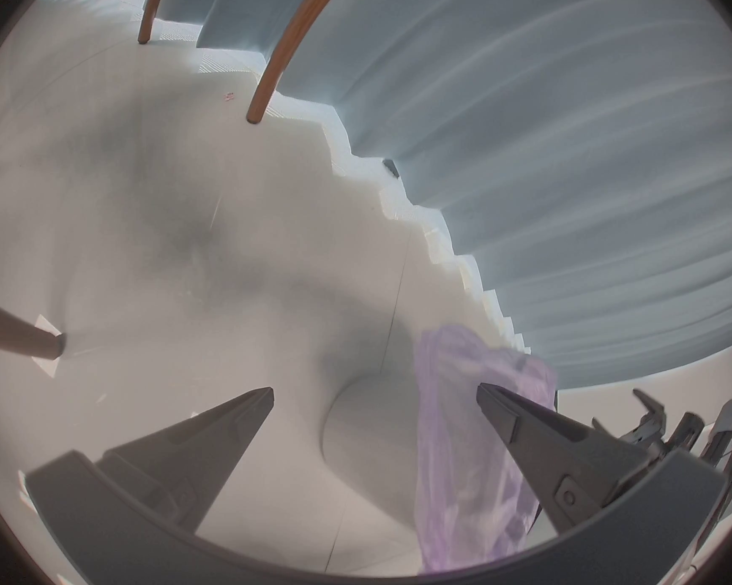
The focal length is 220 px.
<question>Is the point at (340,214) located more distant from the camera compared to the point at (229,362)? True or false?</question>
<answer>true</answer>
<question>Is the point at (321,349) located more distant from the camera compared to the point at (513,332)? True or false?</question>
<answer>false</answer>
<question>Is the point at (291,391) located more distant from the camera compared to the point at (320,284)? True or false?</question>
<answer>false</answer>
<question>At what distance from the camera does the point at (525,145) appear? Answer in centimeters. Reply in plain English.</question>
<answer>27.3 cm or so.</answer>
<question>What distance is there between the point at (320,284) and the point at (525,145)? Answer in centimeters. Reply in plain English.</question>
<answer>It comes to 42.0 cm.</answer>
